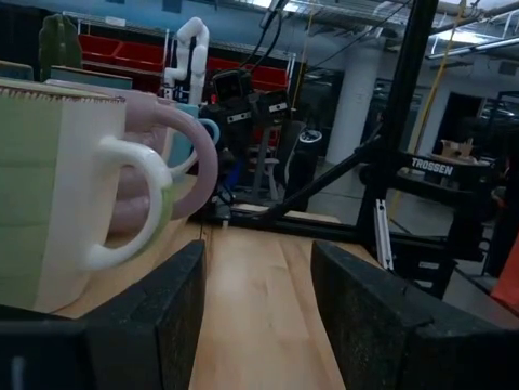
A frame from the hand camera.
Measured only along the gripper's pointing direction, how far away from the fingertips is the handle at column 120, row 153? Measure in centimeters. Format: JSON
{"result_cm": 5.2}
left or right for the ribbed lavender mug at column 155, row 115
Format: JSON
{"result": "left"}
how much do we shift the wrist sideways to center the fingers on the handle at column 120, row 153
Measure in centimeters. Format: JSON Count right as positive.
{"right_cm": -5.9}
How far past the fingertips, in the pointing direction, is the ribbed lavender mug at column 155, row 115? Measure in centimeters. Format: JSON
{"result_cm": 15.4}
